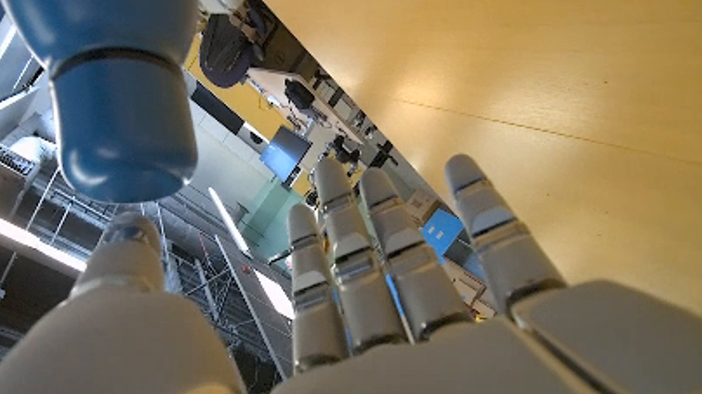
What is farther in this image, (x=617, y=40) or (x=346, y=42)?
(x=346, y=42)

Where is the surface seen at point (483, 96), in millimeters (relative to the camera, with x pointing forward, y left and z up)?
(683, -200, 142)

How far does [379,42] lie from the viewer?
2.509ft

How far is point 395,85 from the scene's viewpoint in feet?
2.887

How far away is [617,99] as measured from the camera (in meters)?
0.503

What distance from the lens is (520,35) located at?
0.515 metres

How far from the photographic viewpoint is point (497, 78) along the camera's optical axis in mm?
616

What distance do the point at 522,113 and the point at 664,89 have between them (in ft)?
0.660

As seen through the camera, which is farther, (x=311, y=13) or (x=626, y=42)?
(x=311, y=13)

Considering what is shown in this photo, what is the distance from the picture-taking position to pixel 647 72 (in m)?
0.447

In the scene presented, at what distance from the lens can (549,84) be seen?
553 millimetres

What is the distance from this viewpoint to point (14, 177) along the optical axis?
114.00 inches

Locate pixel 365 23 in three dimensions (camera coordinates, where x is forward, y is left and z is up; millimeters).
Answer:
(738, -17, 280)

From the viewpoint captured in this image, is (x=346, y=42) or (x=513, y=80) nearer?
(x=513, y=80)

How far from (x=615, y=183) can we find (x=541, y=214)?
28.7 centimetres

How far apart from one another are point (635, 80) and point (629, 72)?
0.011 meters

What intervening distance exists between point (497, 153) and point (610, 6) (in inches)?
16.43
